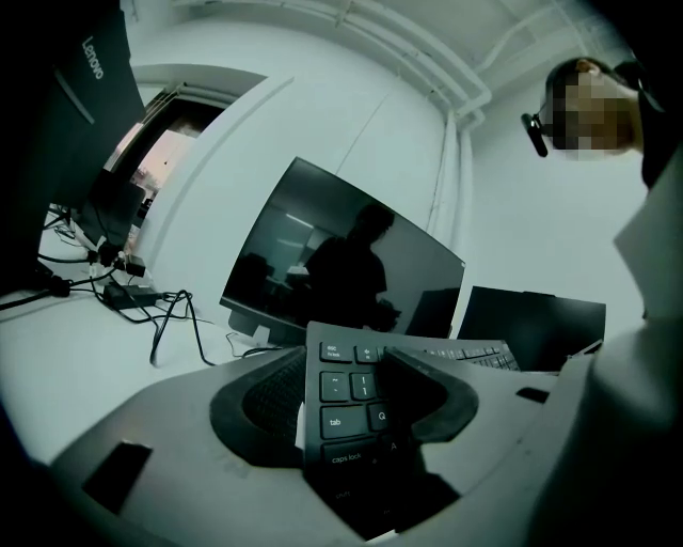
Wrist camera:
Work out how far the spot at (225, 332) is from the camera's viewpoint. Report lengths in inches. roughly 13.7in
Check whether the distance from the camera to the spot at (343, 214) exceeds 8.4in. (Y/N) Y
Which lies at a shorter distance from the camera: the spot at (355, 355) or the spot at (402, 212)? the spot at (355, 355)
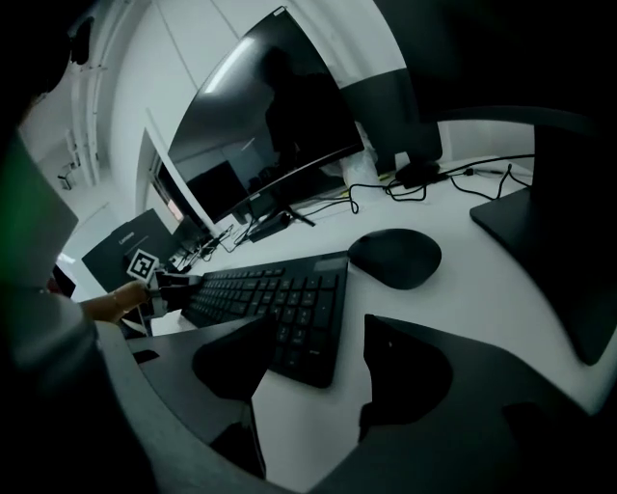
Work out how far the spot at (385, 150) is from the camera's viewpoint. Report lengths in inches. roughly 12.1in
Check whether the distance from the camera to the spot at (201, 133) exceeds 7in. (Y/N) Y
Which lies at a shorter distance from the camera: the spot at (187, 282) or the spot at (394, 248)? the spot at (394, 248)
